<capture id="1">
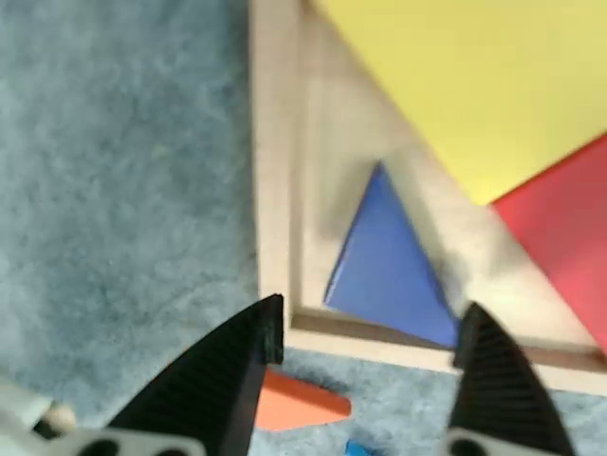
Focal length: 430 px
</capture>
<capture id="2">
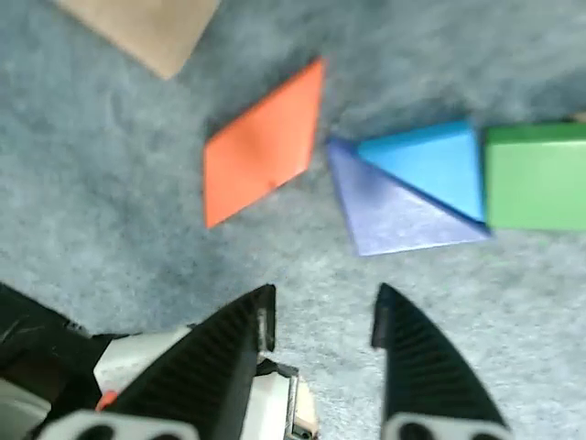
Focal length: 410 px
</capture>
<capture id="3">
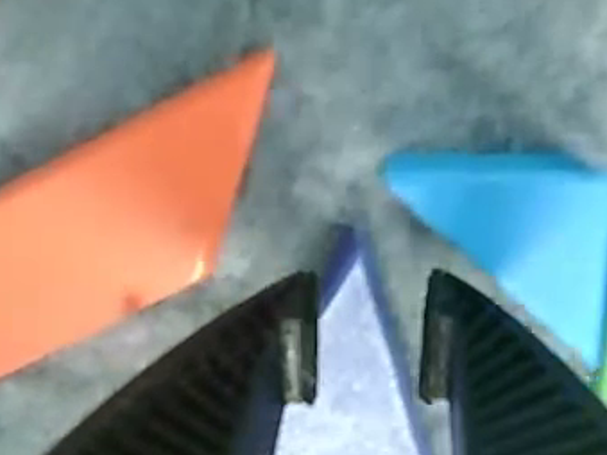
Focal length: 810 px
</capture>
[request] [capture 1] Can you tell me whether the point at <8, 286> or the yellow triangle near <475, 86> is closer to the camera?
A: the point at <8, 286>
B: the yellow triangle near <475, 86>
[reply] B: the yellow triangle near <475, 86>
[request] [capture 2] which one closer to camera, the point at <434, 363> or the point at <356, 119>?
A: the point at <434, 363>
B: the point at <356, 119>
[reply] A: the point at <434, 363>
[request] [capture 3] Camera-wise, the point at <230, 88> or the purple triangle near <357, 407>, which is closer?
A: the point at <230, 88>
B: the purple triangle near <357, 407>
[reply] A: the point at <230, 88>
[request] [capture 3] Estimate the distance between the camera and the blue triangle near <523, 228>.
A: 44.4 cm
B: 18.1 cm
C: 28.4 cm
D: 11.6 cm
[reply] D: 11.6 cm
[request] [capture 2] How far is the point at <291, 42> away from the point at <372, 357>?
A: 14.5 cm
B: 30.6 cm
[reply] A: 14.5 cm
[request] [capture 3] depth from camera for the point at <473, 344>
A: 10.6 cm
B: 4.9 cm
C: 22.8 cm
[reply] A: 10.6 cm
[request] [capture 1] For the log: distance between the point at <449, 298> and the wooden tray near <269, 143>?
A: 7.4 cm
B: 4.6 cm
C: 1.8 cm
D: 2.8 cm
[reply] A: 7.4 cm
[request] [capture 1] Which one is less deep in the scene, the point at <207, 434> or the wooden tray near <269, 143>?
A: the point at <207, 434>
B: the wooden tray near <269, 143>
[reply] A: the point at <207, 434>
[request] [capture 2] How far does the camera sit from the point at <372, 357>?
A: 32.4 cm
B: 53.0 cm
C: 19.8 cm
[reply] C: 19.8 cm
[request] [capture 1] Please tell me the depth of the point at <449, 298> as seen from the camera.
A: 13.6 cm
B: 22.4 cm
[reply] A: 13.6 cm
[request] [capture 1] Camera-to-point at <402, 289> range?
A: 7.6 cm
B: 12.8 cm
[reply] B: 12.8 cm
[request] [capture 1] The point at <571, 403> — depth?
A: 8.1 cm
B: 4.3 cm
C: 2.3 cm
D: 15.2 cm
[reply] D: 15.2 cm
